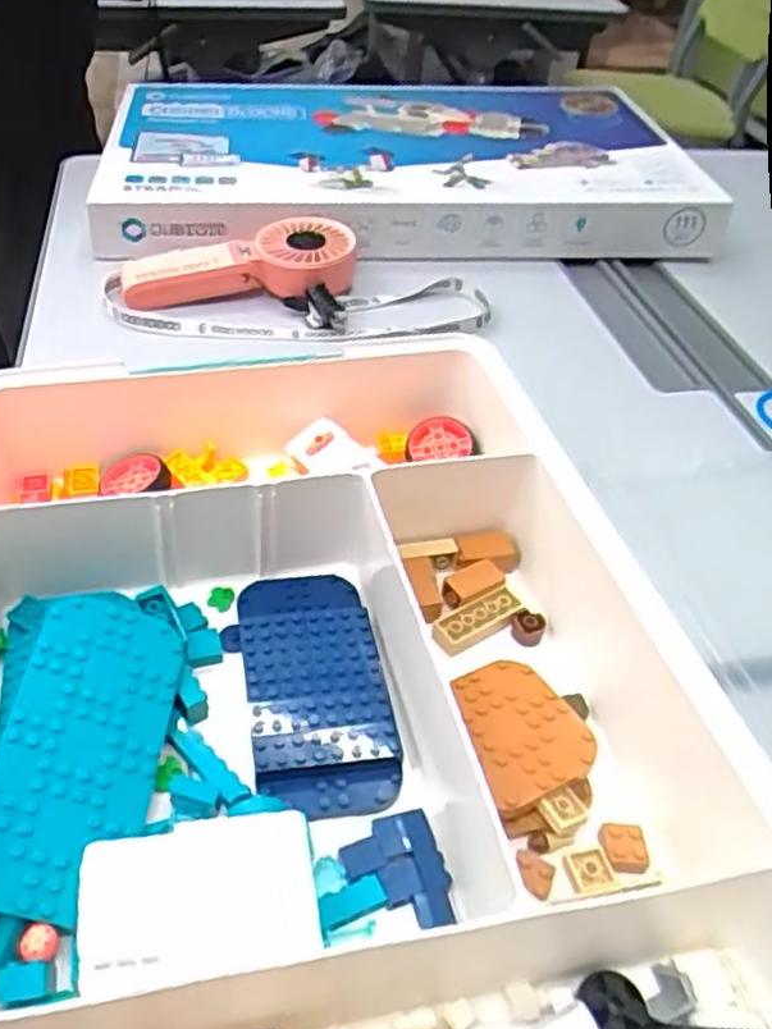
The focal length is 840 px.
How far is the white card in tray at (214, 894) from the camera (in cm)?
29.0
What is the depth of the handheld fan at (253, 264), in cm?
67.2
